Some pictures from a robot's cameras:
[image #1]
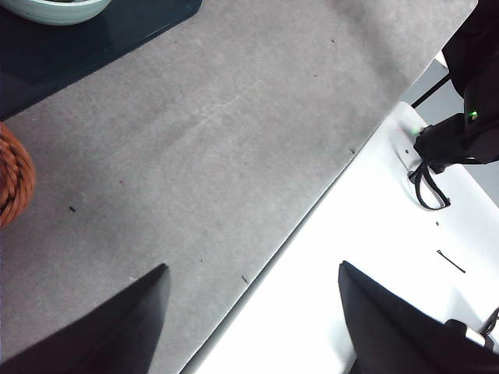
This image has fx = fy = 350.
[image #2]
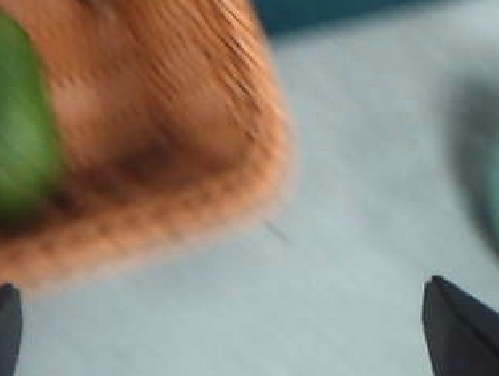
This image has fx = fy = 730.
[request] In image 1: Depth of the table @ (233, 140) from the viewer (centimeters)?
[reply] about 37 cm
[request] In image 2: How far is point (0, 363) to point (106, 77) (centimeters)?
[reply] about 22 cm
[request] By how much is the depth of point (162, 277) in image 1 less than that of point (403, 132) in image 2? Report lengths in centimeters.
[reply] 26 cm
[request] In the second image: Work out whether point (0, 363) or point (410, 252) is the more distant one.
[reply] point (410, 252)
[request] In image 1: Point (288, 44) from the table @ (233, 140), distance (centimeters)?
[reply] about 17 cm
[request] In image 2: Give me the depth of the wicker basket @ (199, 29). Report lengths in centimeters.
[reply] about 30 cm
